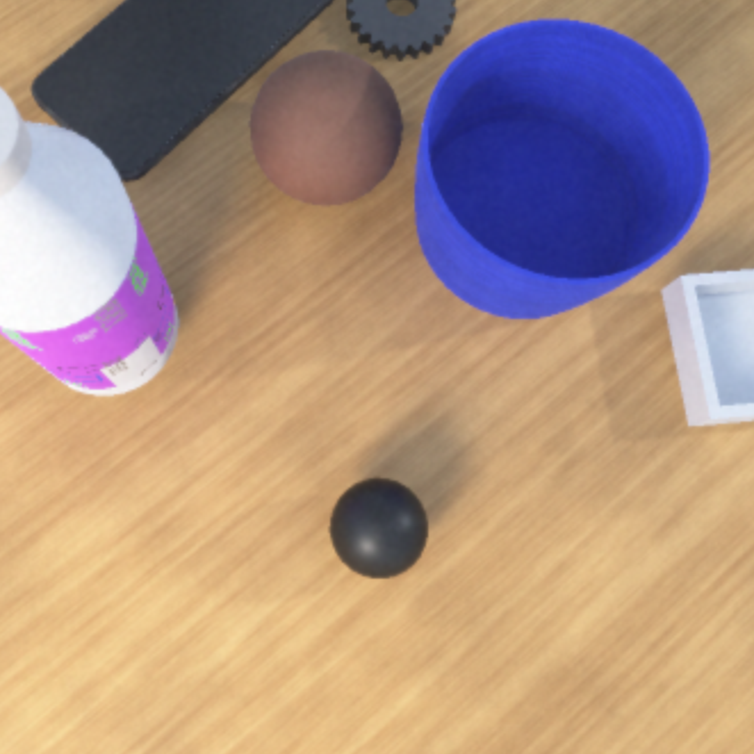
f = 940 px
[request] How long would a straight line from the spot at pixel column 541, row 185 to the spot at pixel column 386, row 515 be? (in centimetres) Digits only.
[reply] 17.3
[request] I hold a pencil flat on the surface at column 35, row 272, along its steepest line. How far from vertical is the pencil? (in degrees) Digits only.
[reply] 25
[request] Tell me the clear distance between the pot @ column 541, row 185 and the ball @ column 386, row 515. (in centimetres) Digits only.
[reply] 8.5
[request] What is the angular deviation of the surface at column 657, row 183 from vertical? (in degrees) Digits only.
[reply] 6
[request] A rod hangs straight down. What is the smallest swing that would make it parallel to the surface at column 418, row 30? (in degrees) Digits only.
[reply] 89
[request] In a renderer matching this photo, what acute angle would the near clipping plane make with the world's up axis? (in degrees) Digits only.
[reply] 78
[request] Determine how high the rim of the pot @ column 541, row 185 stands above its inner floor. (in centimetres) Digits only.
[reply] 7.2
